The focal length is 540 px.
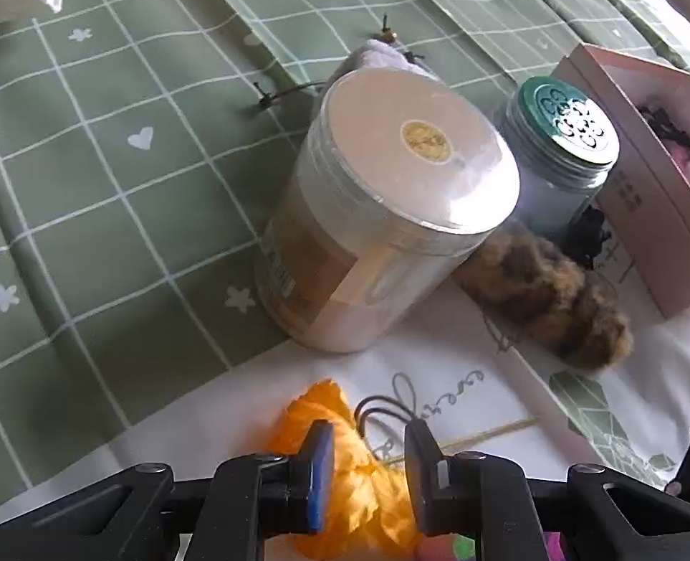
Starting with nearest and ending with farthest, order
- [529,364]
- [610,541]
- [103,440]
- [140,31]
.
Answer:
[610,541] < [103,440] < [529,364] < [140,31]

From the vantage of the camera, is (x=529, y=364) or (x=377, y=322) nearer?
(x=377, y=322)

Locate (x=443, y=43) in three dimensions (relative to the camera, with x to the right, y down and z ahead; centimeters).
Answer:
(7.5, -18.6, 38.7)

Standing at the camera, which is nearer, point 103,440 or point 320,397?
point 103,440

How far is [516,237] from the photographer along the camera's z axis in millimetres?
253

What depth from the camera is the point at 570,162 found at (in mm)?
250

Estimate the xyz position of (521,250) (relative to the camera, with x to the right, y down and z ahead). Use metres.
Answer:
(0.086, -0.015, 0.253)

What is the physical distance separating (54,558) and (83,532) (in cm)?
1.5

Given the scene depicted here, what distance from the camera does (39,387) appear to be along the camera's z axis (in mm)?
181

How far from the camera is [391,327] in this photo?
0.825ft

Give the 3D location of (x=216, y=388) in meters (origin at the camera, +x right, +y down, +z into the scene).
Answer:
(-0.051, 0.042, 0.207)

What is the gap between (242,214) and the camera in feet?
0.824

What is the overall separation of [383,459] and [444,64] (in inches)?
11.32

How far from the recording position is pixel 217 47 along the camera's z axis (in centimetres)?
30.0

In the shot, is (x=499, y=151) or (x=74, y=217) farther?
(x=74, y=217)

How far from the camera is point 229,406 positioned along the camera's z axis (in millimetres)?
205

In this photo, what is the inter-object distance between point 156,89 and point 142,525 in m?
0.251

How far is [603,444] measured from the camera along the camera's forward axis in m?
0.254

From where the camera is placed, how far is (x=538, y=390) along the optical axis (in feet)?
0.832

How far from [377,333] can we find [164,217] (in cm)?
10.9

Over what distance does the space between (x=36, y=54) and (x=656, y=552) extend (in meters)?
0.340

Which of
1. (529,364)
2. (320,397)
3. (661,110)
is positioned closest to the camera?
(320,397)

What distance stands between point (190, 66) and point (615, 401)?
1.020ft
